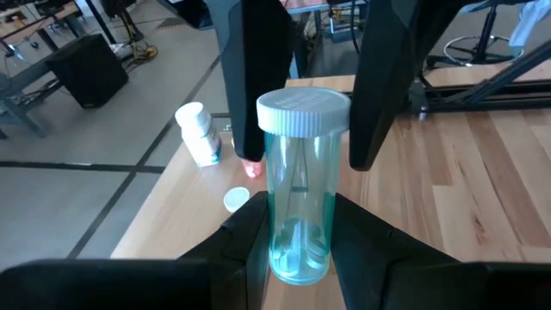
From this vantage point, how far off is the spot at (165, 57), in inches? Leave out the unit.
148.4
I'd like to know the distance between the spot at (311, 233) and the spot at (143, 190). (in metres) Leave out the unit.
2.069
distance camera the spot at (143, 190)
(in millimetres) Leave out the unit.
1924
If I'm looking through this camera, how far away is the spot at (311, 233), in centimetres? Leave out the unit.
9.3
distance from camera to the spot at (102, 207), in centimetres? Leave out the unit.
188.4
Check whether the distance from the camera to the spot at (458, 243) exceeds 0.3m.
yes
